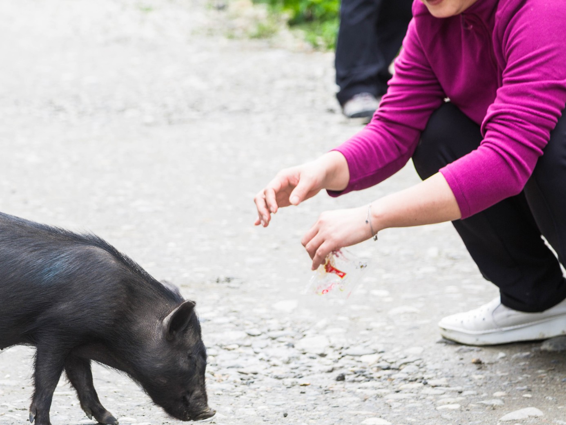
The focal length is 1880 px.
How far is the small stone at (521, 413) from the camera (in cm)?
634.0
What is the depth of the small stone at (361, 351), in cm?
766.0
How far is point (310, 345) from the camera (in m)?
7.80
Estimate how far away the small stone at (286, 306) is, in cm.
852.3
